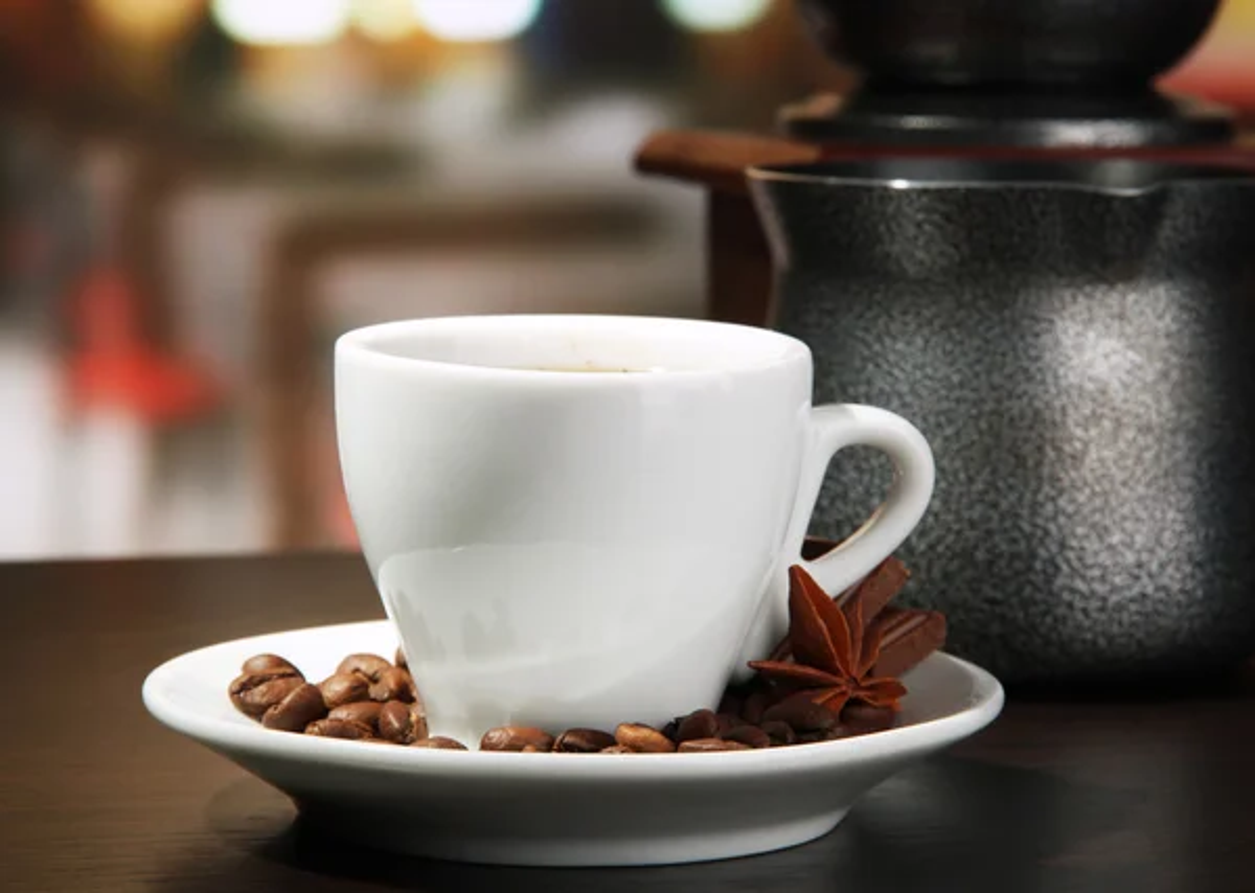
What is the longest dimension of the white saucer?
A) 127 mm B) 399 mm C) 272 mm D) 186 mm
A

The length of the white coffee cup is what?
A) 47 mm B) 92 mm
B

Can you tell how far the saucer rim @ [532, 764] is from the camera?
A) 248 mm B) 2190 mm C) 1060 mm D) 513 mm
D

How wide does the star anise measure?
A) 125 mm B) 75 mm C) 27 mm D) 45 mm
C

closer one? the white saucer / the cup rim @ [603, 323]
A) the cup rim B) the white saucer
B

How much does the cup rim @ [603, 323] measure along its longest side?
A) 52 mm B) 77 mm C) 115 mm D) 172 mm
B

